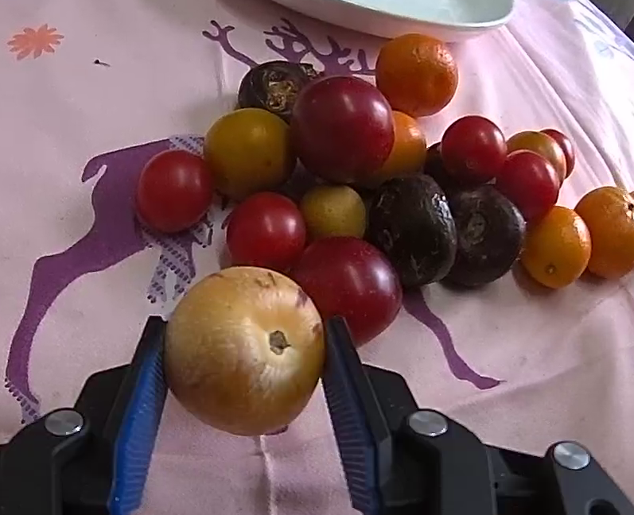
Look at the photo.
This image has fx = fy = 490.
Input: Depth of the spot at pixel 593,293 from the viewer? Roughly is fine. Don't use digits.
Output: Two hundred twenty-one millimetres
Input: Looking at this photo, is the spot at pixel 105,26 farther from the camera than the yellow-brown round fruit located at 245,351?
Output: Yes
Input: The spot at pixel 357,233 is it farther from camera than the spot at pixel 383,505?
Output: Yes
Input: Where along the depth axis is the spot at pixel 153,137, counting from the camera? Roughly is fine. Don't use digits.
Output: Two hundred six millimetres
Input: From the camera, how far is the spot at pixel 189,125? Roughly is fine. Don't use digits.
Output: Two hundred fifteen millimetres
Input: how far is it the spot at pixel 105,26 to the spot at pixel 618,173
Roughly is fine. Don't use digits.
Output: Three hundred forty-one millimetres
